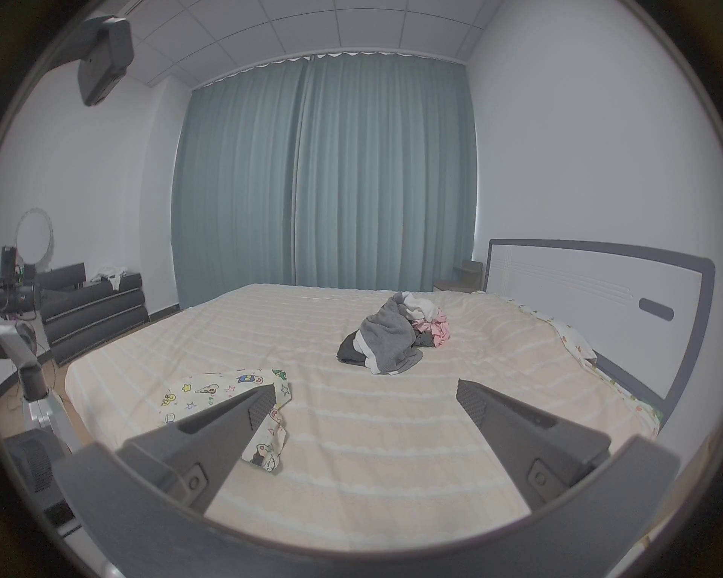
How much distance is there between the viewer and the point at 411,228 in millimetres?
1647

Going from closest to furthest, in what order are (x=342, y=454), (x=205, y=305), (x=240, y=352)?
(x=342, y=454) → (x=240, y=352) → (x=205, y=305)

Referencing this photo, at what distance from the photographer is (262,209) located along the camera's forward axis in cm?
165.2

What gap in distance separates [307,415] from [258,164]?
208.1 cm

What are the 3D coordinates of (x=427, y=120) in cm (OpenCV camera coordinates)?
(62.0, -156.5, 140.4)

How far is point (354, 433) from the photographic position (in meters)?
0.323

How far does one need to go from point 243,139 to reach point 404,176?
5.458 feet

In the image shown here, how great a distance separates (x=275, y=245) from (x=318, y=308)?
1.032 m

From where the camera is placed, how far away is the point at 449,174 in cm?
152.7

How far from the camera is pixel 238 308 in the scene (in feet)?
3.149

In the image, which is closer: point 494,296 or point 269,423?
point 269,423

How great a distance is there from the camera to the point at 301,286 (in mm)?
1520

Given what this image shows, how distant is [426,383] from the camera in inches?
18.32

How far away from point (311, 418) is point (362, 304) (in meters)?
0.803

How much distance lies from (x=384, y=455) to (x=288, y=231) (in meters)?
1.787

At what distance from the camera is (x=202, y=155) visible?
4.915ft

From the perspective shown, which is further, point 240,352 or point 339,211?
point 339,211

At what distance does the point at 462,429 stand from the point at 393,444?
14.7 cm

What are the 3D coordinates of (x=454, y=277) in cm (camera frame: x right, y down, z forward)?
(91.3, -11.2, 179.4)

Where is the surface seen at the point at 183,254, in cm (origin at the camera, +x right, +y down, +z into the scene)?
(-206.8, -40.6, 176.3)

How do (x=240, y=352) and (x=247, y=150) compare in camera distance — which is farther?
(x=247, y=150)

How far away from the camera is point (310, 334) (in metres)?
0.739

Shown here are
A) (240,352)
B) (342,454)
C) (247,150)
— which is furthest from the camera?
(247,150)
